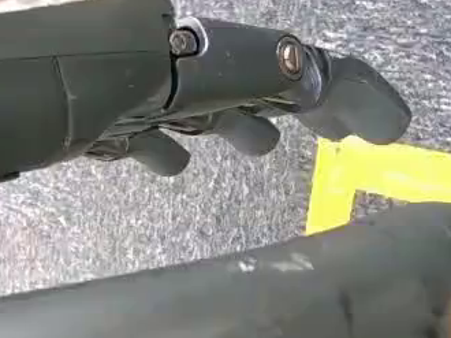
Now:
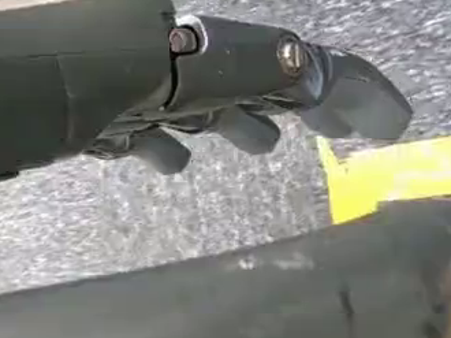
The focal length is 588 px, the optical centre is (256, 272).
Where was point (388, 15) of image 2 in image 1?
[420, 13]
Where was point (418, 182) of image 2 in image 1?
[401, 185]
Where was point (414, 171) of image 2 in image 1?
[400, 174]
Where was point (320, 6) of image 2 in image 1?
out of view
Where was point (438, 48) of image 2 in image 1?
out of view
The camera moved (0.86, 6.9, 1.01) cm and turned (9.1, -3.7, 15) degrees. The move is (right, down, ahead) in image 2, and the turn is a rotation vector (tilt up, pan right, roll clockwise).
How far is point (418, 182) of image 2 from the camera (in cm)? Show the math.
Same point in image 1: (401, 185)
Lens distortion: small
With the camera's turn undone = (401, 185) rotated by (-9.1, 3.7, -15) degrees = (423, 238)
Disparity in y = 238 - 182 = 56 px
Pixels from centre = 238 - 272 = -34 px
Depth = (focal length · move down - pixels from centre · move ahead) / disparity = (588 · 6.9 - (-34) · 1.01) / 56 = (4057.2 - (-34.34)) / 56 = 4091.54 / 56 = 73.1 cm
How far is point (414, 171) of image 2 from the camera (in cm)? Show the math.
Same point in image 1: (400, 174)
Lens distortion: small
With the camera's turn undone = (400, 174) rotated by (-9.1, 3.7, -15) degrees = (419, 228)
Disparity in y = 228 - 171 = 57 px
Pixels from centre = 228 - 272 = -44 px
Depth = (focal length · move down - pixels from centre · move ahead) / disparity = (588 · 6.9 - (-44) · 1.01) / 57 = (4057.2 - (-44.44)) / 57 = 4101.64 / 57 = 72.0 cm
